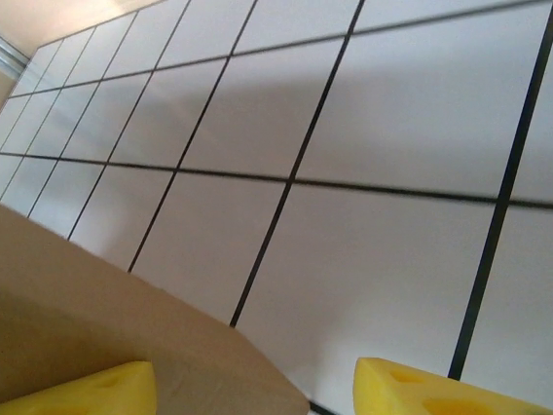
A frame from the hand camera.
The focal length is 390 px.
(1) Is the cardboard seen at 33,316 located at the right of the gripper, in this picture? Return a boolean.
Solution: false
